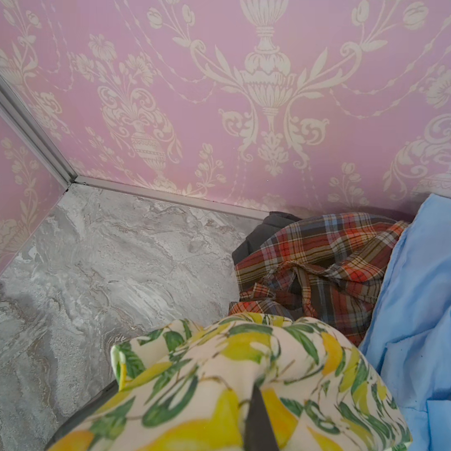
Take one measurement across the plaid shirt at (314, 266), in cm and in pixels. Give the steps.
Actual size ≈ 17.7 cm
Endpoints: (255, 252), (381, 283)
Size in pixels = √((381 - 255)² + (283 - 252)²) = 130 px
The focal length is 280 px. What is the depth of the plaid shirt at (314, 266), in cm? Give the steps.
Depth = focal length × actual size / size in pixels = 280 × 17.7 / 130 = 38.1 cm
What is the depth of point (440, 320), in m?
0.327
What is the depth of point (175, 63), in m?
0.431
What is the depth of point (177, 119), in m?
0.515
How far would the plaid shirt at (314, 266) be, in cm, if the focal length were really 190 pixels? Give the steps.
Depth = focal length × actual size / size in pixels = 190 × 17.7 / 130 = 25.9 cm
